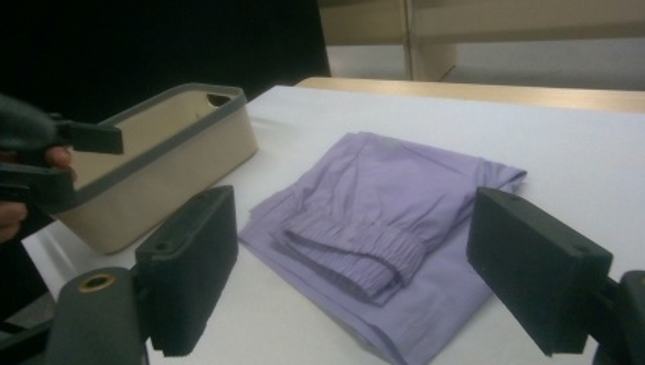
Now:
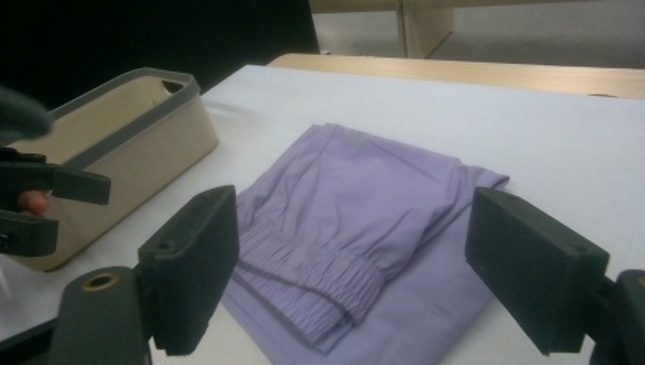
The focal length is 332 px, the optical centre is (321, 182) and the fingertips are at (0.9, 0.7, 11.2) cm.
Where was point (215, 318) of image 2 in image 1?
[274, 287]
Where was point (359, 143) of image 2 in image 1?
[392, 147]
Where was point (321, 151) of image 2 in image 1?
[357, 153]
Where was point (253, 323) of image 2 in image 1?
[310, 288]
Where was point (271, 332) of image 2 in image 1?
[328, 294]
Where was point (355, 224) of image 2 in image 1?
[396, 207]
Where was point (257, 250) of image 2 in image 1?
[312, 228]
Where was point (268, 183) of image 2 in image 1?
[313, 178]
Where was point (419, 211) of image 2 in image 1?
[453, 196]
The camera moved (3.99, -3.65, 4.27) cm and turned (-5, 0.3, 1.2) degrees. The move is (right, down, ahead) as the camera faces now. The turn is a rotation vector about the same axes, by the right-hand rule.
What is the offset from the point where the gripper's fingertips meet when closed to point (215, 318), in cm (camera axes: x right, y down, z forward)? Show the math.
Match in image 1: (274, 287)
Lens distortion: small
With the camera's turn undone = (274, 287) rotated by (5, -0.3, -1.2) degrees = (275, 257)
Parallax in y = 257 − 318 = -61 px
Pixels from centre = 257 − 182 = 75 px
Depth = (focal length × move down − pixels from centre × move ahead) ÷ parallax = (332 × (-3.65) − 75 × 4.27) ÷ (-61) = (-1211.8 − 320.25) ÷ (-61) = -1532.05 ÷ (-61) = 25.1 cm
Right of the camera = (x − centre x) × depth ÷ focal length = (215 − 321) × 25.1 ÷ 332 = -8.0 cm
Down from the camera = (y − centre y) × depth ÷ focal length = (318 − 182) × 25.1 ÷ 332 = 10.3 cm
Offset = (right, down, depth) − fingertips = (-8.0, 10.3, 25.1) − (0.9, 0.7, 11.2) = (-8.9, 9.6, 13.9) cm
Is that point where the fingertips would close? no
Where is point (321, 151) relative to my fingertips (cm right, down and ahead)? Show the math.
Match in image 1: (357, 153)
Lens distortion: small
With the camera's turn undone = (357, 153) rotated by (5, -0.3, -1.2) degrees = (355, 123)
Parallax in x = 355 − 321 = 34 px
Pixels from centre = 355 − 321 = 34 px
Depth = (focal length × move right − pixels from centre × move ahead) ÷ parallax = (332 × 3.99 − 34 × 4.27) ÷ 34 = (1324.68 − 145.18) ÷ 34 = 1179.5 ÷ 34 = 34.7 cm
Right of the camera = (x − centre x) × depth ÷ focal length = (321 − 321) × 34.7 ÷ 332 = 0.0 cm
Down from the camera = (y − centre y) × depth ÷ focal length = (151 − 182) × 34.7 ÷ 332 = -3.2 cm
Offset = (right, down, depth) − fingertips = (0.0, -3.2, 34.7) − (0.9, 0.7, 11.2) = (-0.9, -3.9, 23.5) cm
Is that point where the fingertips would close? no
